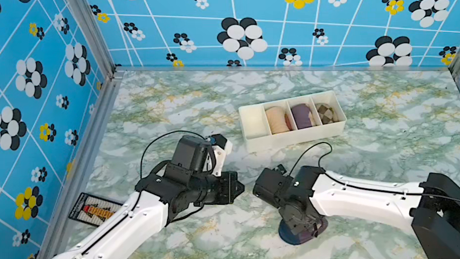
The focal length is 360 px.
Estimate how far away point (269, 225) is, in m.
0.892
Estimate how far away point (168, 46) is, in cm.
120.1
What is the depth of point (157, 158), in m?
1.016
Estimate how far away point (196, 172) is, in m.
0.685
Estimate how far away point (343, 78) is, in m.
1.199
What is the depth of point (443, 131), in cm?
106.5
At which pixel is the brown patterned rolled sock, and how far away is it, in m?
(325, 111), 1.048 m
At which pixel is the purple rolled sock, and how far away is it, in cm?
(300, 112), 104.8 cm
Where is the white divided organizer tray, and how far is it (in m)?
(274, 119), 1.022 m
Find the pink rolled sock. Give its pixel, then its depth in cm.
(278, 123), 101.7 cm
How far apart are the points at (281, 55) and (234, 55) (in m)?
0.160
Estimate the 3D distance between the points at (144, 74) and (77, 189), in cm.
42.0
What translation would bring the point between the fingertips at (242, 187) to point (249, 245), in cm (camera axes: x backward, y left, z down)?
-2.3, -1.5, 14.4
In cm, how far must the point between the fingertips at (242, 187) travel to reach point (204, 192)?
14.7
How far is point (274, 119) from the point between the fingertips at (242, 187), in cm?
24.8
